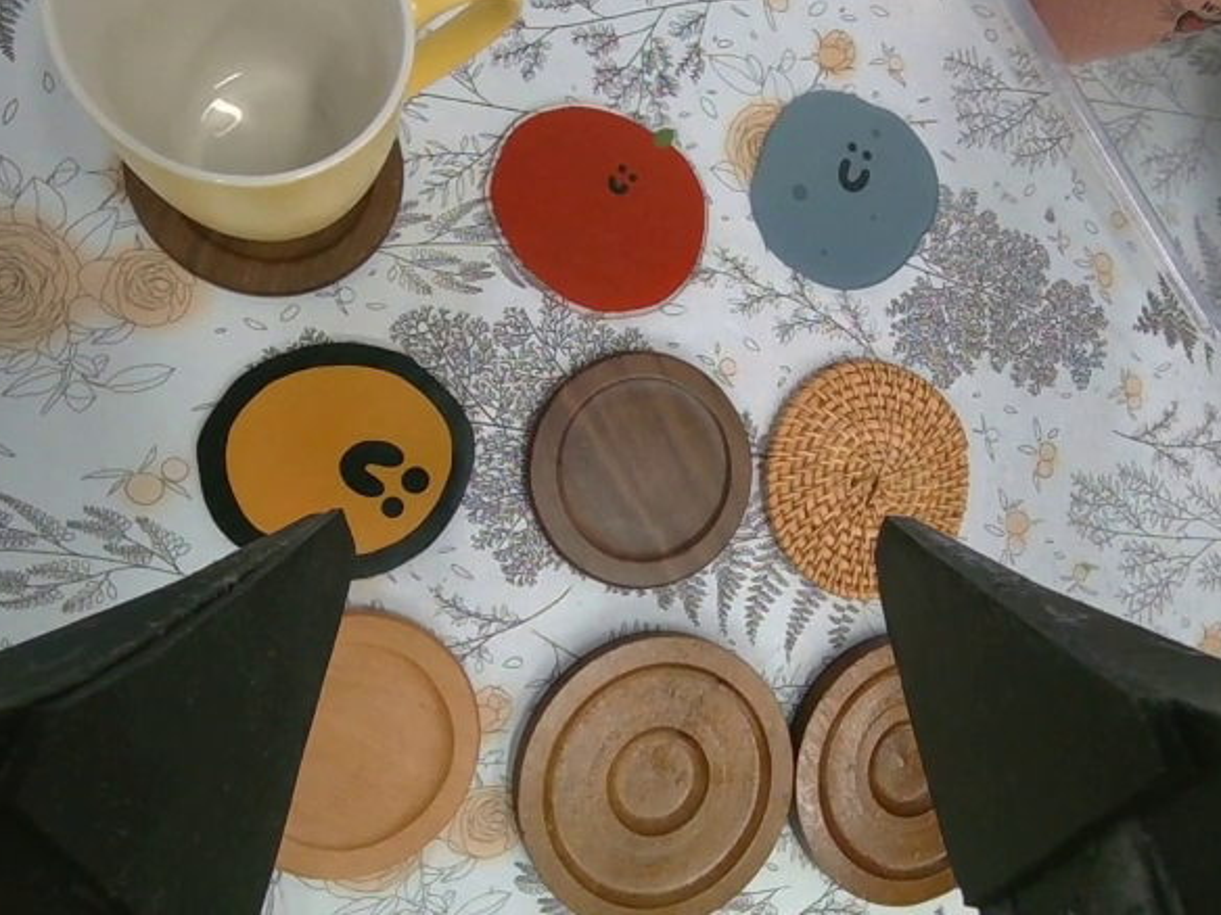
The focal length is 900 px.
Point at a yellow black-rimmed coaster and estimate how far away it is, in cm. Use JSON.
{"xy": [335, 450], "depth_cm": 31.1}
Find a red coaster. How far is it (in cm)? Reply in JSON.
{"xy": [596, 203], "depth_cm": 34.4}
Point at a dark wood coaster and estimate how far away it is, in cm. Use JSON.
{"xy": [268, 257], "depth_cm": 30.3}
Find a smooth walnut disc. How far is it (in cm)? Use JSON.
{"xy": [640, 466], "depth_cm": 34.2}
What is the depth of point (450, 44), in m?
0.269
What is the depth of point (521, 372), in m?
0.335
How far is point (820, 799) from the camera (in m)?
0.357
